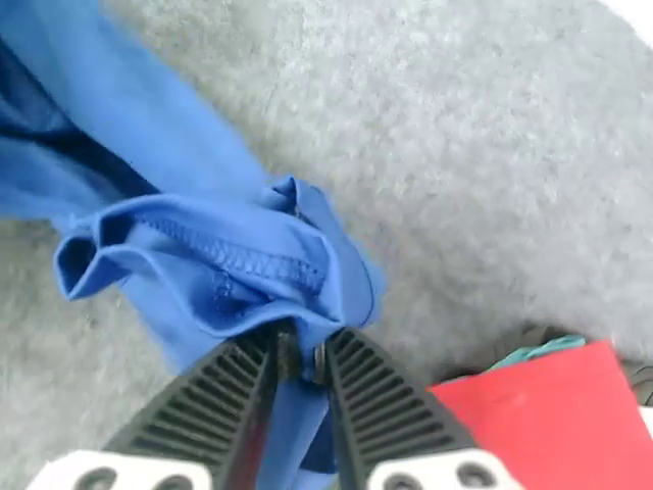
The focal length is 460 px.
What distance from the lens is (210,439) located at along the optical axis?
0.09 meters

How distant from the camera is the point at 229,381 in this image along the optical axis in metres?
0.10

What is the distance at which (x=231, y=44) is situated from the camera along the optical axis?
11.24 inches

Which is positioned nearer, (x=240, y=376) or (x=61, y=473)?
(x=61, y=473)

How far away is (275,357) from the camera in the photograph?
0.391ft

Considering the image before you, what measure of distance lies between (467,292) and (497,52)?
17.0 centimetres

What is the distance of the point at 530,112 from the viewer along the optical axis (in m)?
0.33

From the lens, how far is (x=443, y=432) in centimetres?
8.5

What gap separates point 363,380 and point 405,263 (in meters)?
0.20

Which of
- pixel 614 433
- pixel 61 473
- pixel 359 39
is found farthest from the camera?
pixel 359 39

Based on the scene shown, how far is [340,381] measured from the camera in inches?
4.08

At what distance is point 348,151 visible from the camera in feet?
0.97

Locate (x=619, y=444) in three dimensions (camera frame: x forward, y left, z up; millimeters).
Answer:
(241, -155, -106)

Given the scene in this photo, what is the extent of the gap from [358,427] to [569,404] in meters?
0.20

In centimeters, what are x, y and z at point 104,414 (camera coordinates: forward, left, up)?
(25.0, 11.7, -9.4)

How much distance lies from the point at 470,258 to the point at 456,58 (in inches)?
5.43

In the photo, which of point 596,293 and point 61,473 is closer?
point 61,473

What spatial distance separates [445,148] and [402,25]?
88 mm

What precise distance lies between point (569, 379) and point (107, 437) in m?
0.25

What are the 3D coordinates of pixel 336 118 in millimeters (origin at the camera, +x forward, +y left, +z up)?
(297, -9, 78)

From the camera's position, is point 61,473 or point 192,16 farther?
point 192,16

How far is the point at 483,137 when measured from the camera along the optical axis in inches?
12.59

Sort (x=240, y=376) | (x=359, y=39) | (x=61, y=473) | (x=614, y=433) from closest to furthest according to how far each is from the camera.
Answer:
(x=61, y=473) < (x=240, y=376) < (x=614, y=433) < (x=359, y=39)
